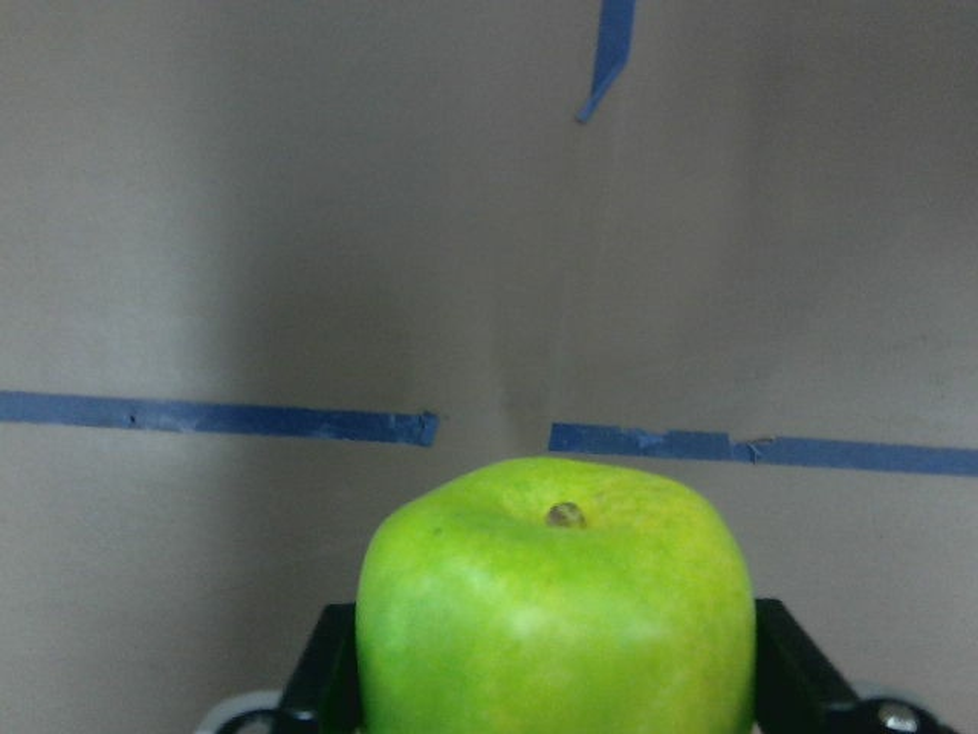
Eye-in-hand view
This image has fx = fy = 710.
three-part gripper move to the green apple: 0 in left, 1 in up, 1 in back.
